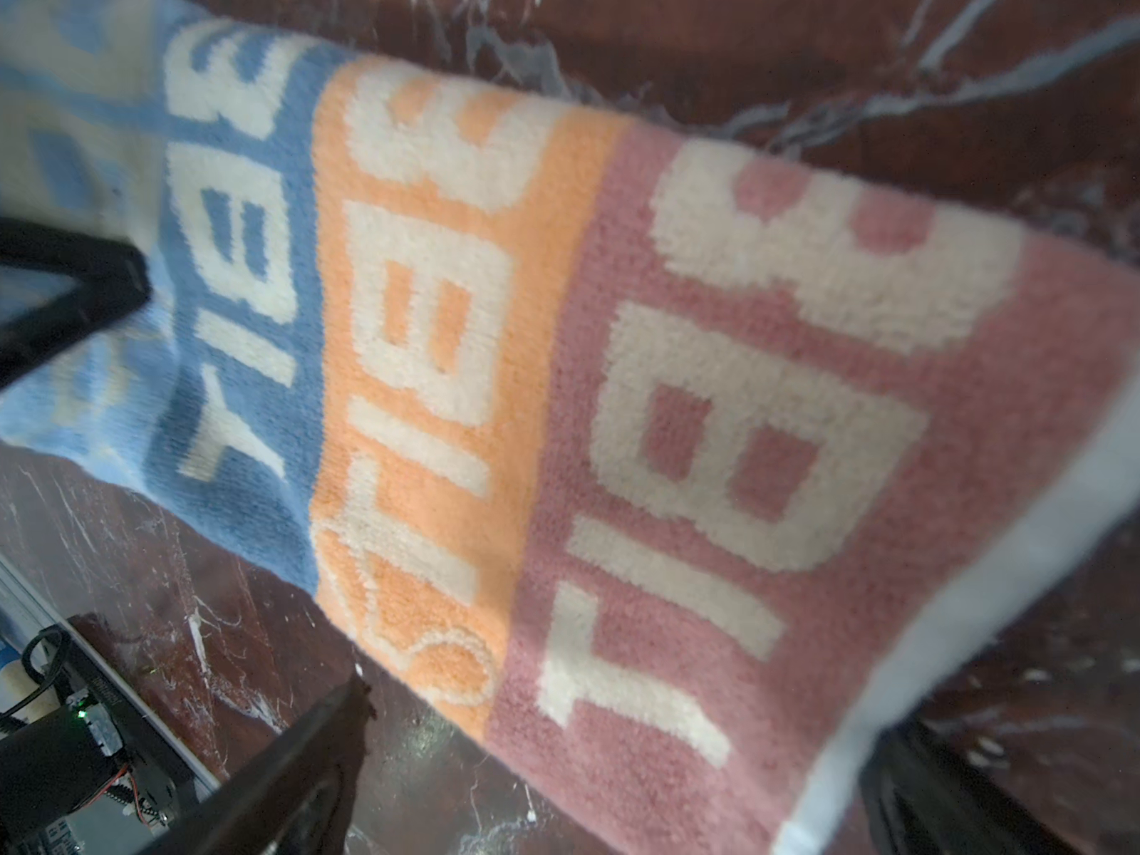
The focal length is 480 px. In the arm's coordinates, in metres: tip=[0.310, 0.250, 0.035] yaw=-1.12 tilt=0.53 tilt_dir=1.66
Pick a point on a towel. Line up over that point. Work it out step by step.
Towel: at (668, 425)
Spot straight below the gripper: (614, 675)
Gap right in the picture ≈ 0.010 m
Gap up in the picture ≈ 0.053 m
Picture right, in the arm's axes = (cos(yaw), sin(yaw)) = (cos(-1.12), sin(-1.12)) = (0.436, -0.900)
Picture up, in the arm's axes = (-sin(yaw), cos(yaw)) = (0.900, 0.436)
Move = gap right · picture right + gap up · picture up = 0.010 · (0.436, -0.900) + 0.053 · (0.900, 0.436) = (0.052, 0.014) m
Target = tip + move = (0.310, 0.250) + (0.052, 0.014) = (0.362, 0.264) m
Length of the move = √(0.052² + 0.014²) = 0.054 m
Lined up before moving (within 0.02 m)? 0.054 ≥ 0.02, so no
